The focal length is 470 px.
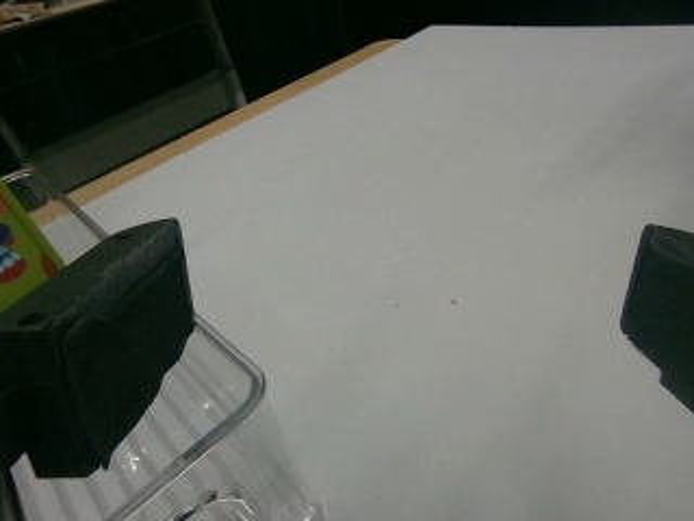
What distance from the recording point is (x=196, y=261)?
30.7 centimetres

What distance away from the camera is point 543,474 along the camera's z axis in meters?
0.158

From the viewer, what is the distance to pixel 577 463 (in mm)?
158

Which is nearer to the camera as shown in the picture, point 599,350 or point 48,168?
point 599,350

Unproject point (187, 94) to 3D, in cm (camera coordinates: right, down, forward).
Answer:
(-59.2, -62.0, 178.7)

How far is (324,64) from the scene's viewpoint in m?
2.621

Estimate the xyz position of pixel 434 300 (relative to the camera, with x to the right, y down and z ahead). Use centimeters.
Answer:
(4.4, 2.0, 23.5)

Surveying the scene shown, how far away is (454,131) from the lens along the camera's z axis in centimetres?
38.1

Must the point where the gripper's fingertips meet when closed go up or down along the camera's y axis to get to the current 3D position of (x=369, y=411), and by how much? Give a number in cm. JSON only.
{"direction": "down", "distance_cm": 6.0}

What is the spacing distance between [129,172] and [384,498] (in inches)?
17.79

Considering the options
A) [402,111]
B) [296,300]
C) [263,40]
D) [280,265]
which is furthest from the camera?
[263,40]

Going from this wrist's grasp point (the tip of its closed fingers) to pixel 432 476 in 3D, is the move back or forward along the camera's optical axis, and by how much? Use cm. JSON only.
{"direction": "forward", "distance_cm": 5.5}

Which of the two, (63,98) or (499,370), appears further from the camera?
(63,98)

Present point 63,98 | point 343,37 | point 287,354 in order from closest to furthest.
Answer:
point 287,354
point 343,37
point 63,98

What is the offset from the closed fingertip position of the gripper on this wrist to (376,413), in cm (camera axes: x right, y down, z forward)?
(-0.4, 6.0, 8.0)

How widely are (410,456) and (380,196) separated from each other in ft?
0.628

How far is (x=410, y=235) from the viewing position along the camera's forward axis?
0.923 feet

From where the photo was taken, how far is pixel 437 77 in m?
0.488

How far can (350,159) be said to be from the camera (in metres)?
0.378

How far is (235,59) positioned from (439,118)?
2.141 m

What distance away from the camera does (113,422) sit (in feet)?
0.230

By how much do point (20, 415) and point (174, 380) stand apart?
0.171 metres

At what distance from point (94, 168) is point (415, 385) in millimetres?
1760

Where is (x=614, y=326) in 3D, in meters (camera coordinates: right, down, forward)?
(0.117, 0.029, 0.199)

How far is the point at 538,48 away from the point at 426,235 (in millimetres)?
350

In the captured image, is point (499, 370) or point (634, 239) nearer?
point (499, 370)

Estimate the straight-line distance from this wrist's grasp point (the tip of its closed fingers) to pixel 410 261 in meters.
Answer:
0.152
